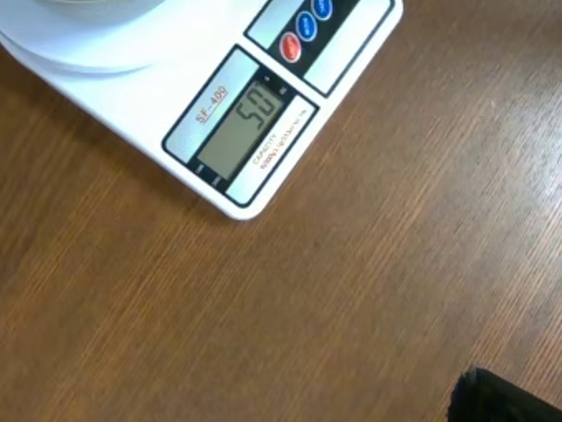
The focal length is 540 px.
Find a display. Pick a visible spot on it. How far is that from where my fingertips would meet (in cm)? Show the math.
Where the fingertips would meet: pixel (204, 393), depth ≈ 9.5 cm
Display: pixel (258, 110), depth ≈ 28.2 cm
Ahead = object depth - fingertip depth = 28.2 - 9.5 = 18.7 cm
Right of the fingertips ≈ 2.7 cm
Down from the fingertips ≈ -8.3 cm
Distance = √(ahead² + right² + down²) = √(18.7² + 2.7² + (-8.3)²) = 20.6 cm
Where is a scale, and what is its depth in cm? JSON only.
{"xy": [217, 78], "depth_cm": 28.0}
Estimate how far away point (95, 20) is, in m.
0.256
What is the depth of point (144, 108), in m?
0.277
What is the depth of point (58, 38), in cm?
26.4
